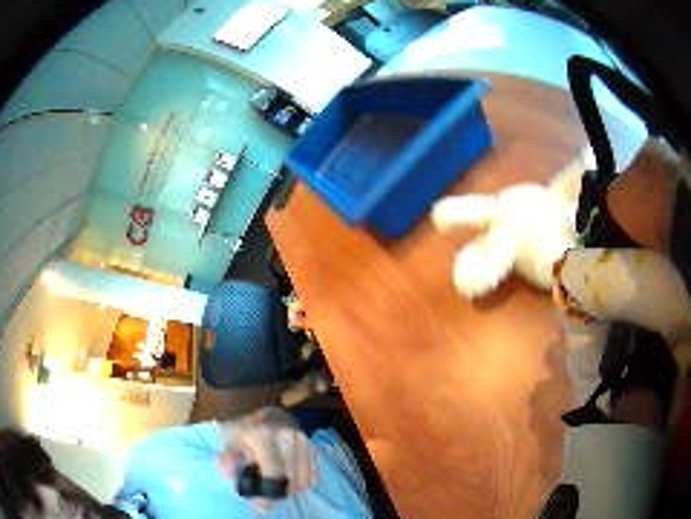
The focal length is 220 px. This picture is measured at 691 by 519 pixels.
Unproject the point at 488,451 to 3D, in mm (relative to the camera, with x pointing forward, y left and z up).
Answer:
(122, -135, -155)

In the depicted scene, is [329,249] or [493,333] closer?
[493,333]

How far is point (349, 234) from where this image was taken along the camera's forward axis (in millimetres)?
379

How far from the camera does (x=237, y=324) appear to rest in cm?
64.4

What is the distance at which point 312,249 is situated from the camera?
1.448ft

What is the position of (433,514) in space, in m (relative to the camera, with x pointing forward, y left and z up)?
(0.109, -0.100, -0.241)

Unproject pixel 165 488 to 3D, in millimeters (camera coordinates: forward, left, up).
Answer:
(126, 265, -298)

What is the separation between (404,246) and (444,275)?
0.073 m

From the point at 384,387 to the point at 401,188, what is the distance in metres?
0.223

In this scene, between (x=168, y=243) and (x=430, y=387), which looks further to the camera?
(x=168, y=243)

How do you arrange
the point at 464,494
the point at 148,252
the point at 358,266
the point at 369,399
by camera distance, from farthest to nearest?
the point at 148,252
the point at 358,266
the point at 369,399
the point at 464,494

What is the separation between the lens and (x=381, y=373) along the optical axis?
232mm

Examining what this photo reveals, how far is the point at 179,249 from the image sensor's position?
2.742 meters

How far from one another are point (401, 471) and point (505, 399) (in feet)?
0.445

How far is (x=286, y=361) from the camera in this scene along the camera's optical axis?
610mm

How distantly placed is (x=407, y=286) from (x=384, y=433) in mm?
178

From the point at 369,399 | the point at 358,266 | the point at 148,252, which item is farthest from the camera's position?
the point at 148,252

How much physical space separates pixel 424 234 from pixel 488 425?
22.4 centimetres

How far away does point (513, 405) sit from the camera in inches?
5.17

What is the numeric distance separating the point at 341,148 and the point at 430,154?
0.345 m

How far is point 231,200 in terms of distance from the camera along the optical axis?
2.765 metres

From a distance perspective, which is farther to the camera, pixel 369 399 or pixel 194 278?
pixel 194 278

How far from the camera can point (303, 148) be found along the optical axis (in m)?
0.495
